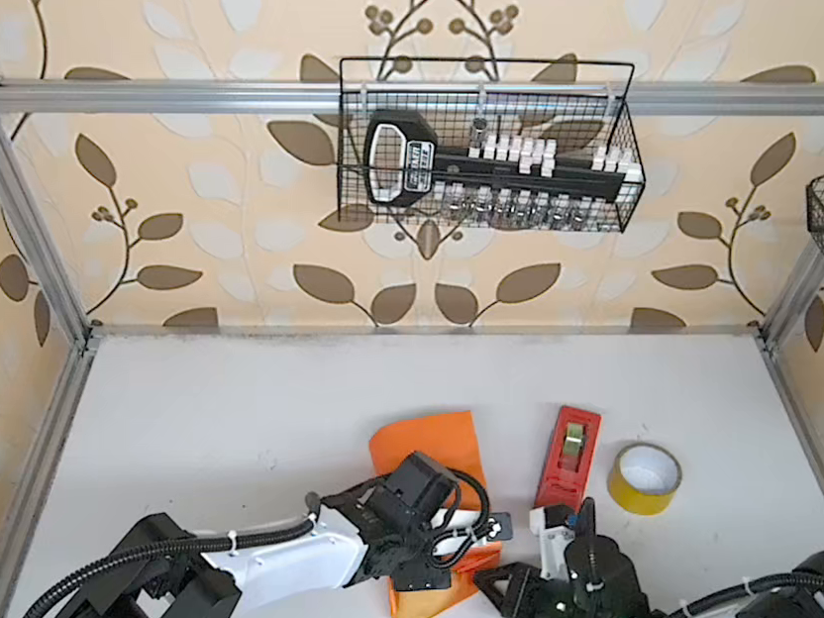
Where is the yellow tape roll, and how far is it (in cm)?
(644, 477), 103.1 cm
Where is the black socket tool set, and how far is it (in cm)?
(497, 178), 85.7 cm
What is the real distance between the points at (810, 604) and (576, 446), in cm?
46.3
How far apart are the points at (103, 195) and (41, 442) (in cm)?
39.6
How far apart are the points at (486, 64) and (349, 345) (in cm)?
48.0
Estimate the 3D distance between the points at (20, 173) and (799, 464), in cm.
120.2
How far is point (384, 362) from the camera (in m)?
1.218
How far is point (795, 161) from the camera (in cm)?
101.2
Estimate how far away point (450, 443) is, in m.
1.020
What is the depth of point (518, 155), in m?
0.836
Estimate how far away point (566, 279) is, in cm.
117.6
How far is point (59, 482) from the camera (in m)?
1.068
